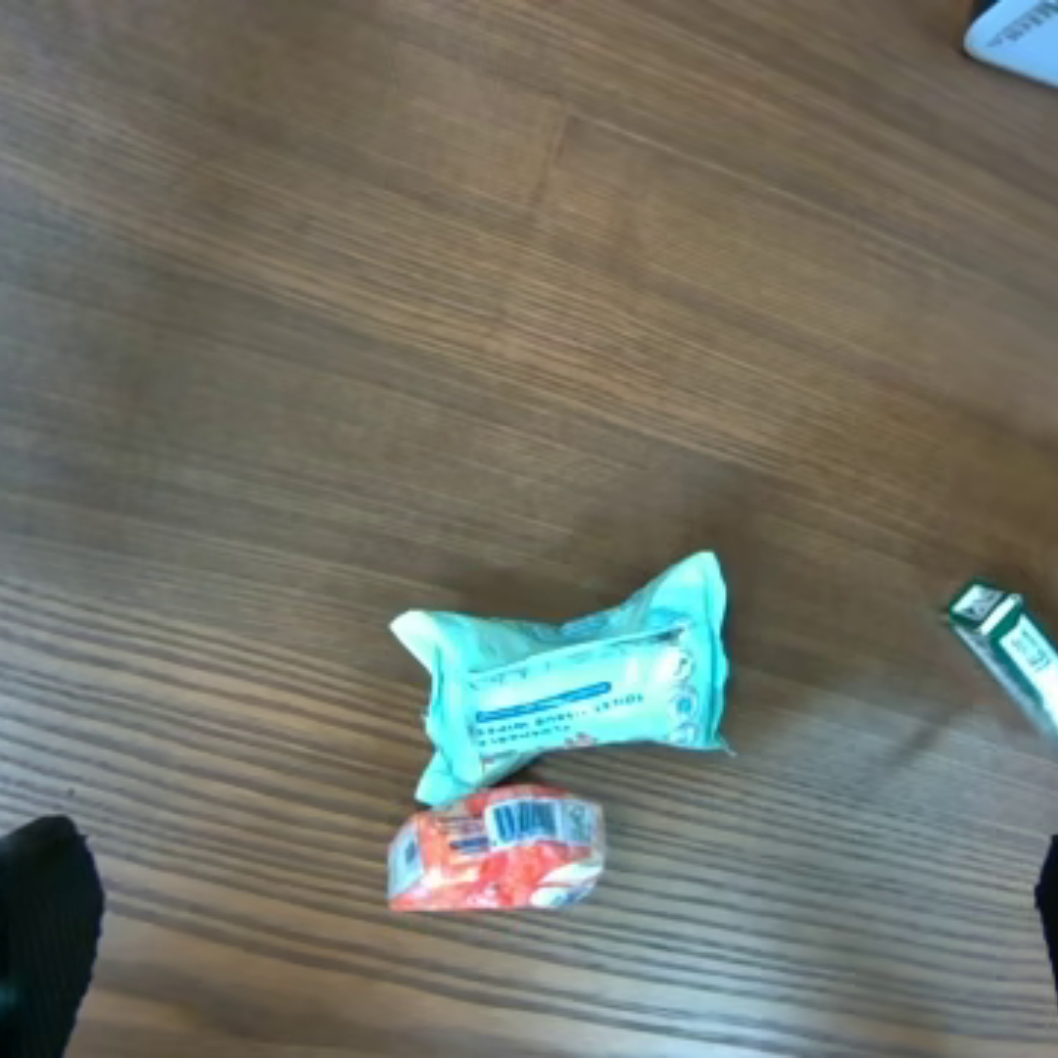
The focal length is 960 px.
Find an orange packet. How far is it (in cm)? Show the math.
Pixel: (492, 853)
Endpoints: (393, 851), (604, 843)
Apparent span = sqrt((604 - 393)**2 + (851 - 843)**2) = 211 px
Actual span ~ 7.4 cm
Depth = focal length * actual span / apparent span = 960 * 7.4 / 211 = 33.7 cm
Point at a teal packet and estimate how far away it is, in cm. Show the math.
Pixel: (609, 677)
Endpoints: (430, 707), (721, 648)
Apparent span = sqrt((721 - 430)**2 + (707 - 648)**2) = 297 px
Actual span ~ 10.6 cm
Depth = focal length * actual span / apparent span = 960 * 10.6 / 297 = 34.3 cm
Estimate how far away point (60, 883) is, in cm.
8.9
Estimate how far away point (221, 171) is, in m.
0.32
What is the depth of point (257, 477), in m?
0.34
